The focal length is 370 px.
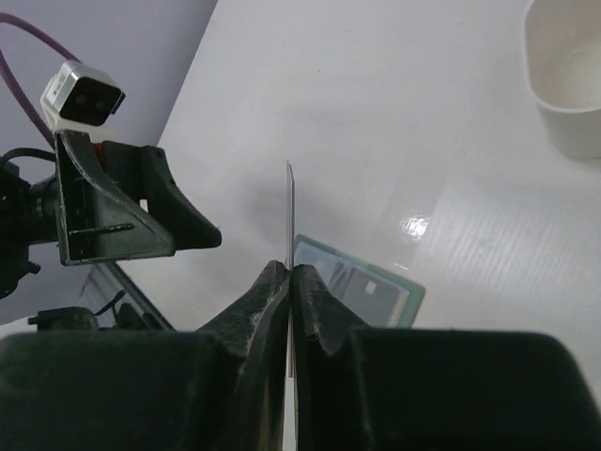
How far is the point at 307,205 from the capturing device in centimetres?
41.6

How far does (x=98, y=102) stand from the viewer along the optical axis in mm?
295

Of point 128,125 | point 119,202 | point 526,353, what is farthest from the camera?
point 128,125

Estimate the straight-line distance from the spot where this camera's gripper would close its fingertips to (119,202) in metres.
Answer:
0.16

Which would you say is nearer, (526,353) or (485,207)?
(526,353)

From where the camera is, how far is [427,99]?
1.167ft

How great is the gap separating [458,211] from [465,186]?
2.3cm

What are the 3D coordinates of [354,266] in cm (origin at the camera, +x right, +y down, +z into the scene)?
(5.4, 4.0, 35.7)

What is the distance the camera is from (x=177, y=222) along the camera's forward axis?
0.31 m

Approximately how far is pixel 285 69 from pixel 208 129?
165mm

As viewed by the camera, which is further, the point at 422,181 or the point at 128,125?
the point at 128,125

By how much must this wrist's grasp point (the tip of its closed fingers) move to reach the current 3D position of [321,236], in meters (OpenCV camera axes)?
(0.026, -0.007, 0.244)

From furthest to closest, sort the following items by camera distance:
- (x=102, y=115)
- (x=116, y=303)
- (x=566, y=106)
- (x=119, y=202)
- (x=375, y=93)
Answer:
1. (x=116, y=303)
2. (x=375, y=93)
3. (x=102, y=115)
4. (x=566, y=106)
5. (x=119, y=202)

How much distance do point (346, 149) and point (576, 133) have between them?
212mm

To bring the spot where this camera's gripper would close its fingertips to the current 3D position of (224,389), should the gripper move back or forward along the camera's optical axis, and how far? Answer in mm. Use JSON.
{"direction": "back", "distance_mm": 112}

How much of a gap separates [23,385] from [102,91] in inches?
12.78

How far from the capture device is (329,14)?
0.47 metres

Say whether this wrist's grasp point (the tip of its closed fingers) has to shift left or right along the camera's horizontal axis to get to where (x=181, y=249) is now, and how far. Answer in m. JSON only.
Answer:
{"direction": "left", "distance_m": 0.099}

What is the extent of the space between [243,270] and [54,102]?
264 mm

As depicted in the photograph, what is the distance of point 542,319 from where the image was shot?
0.26 m

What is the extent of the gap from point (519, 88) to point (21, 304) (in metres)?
0.89

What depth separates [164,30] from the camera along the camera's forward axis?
2.380ft

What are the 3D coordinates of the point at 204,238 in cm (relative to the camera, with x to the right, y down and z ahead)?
(-8.0, 1.0, 30.1)

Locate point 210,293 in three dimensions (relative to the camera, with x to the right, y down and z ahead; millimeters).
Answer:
(-120, 91, 485)

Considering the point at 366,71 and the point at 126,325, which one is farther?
the point at 126,325

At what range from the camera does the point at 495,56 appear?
325mm

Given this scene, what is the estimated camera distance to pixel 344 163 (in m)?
0.40
